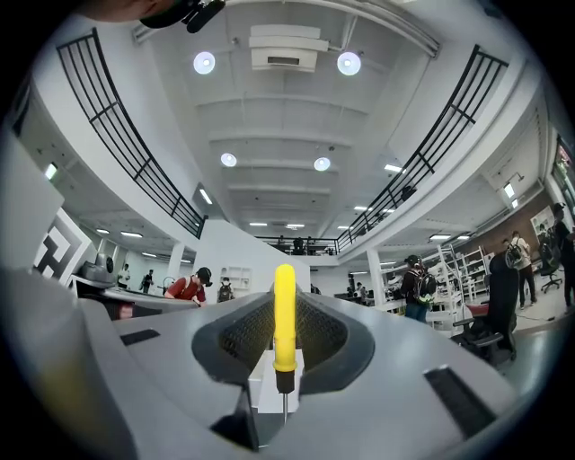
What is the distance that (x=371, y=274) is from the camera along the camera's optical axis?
3.353 m

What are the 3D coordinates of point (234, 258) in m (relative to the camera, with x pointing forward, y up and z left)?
(3.984, -0.959, 1.681)

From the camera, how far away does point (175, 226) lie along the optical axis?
3.151 m

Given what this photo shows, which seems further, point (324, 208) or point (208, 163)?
point (324, 208)

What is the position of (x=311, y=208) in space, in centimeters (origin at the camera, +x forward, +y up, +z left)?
(755.4, 105.2, -130.5)

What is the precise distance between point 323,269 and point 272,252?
2.986 meters

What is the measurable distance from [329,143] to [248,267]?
5057mm

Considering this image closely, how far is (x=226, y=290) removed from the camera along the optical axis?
2.723 m

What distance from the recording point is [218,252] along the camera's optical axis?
4.022 metres

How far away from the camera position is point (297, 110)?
3387 millimetres

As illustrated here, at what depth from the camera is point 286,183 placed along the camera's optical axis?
611.9cm

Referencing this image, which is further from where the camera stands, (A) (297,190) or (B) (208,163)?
(A) (297,190)

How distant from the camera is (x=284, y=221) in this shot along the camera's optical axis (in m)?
8.586

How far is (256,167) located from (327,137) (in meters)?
3.033

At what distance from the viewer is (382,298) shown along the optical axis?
2865 mm

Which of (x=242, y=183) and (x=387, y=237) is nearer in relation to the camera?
(x=387, y=237)

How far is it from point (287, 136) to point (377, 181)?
4.217 meters
